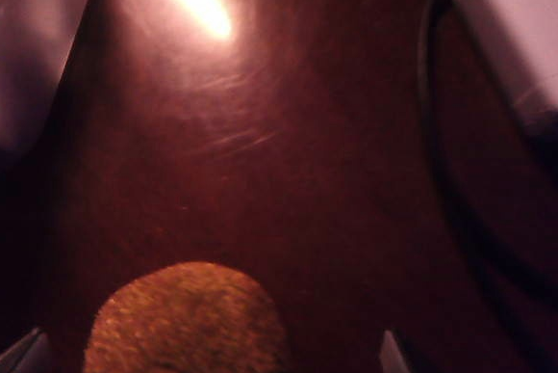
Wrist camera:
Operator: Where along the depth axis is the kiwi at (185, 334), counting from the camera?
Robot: About 0.110m
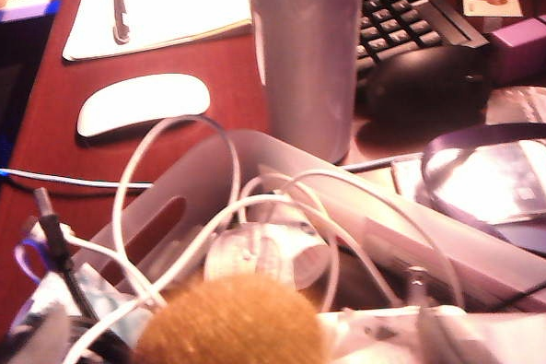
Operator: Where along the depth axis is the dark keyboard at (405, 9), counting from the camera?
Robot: About 0.388m
